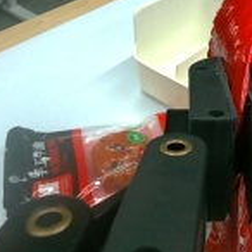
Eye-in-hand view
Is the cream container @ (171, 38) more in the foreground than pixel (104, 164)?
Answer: no
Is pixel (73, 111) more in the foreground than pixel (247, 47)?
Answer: no
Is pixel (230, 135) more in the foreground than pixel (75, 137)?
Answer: yes
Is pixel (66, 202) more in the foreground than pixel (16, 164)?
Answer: yes
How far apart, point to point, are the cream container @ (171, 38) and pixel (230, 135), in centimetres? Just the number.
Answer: 36.7
